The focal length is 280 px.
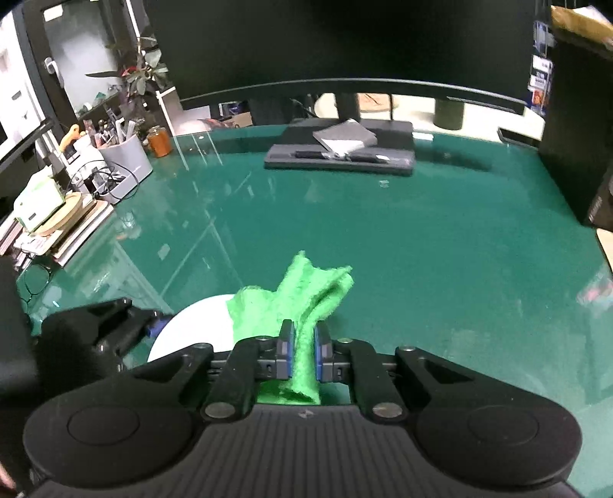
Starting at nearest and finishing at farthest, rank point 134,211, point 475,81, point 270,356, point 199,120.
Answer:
point 270,356, point 475,81, point 134,211, point 199,120

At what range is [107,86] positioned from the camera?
0.911 meters

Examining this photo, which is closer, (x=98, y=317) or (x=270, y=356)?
(x=270, y=356)

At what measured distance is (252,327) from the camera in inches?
5.67

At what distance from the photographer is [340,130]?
0.425 metres

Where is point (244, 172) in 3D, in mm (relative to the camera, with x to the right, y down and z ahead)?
(-93, -137, 427)

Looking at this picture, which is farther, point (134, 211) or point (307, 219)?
point (134, 211)

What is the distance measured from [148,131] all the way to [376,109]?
570mm

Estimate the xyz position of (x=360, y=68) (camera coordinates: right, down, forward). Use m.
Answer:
(0.073, -0.245, 0.300)

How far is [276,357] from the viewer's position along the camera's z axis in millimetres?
97

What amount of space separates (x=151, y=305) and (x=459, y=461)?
0.309 meters

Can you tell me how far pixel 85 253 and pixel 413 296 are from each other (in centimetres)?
47.5

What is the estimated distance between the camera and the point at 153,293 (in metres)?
0.290

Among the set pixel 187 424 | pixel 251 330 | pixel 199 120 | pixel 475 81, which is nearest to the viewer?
pixel 187 424

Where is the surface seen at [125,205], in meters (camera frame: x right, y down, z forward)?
(-0.324, -0.100, 0.440)

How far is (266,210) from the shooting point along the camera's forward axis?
0.352 metres

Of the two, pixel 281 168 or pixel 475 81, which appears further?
pixel 281 168

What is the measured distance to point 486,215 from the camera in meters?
0.291

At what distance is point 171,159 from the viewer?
53.0 cm

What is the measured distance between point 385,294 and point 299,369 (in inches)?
5.86

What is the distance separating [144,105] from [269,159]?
17.47 inches

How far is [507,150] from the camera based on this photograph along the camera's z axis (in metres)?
0.386

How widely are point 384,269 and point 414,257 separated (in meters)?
0.035
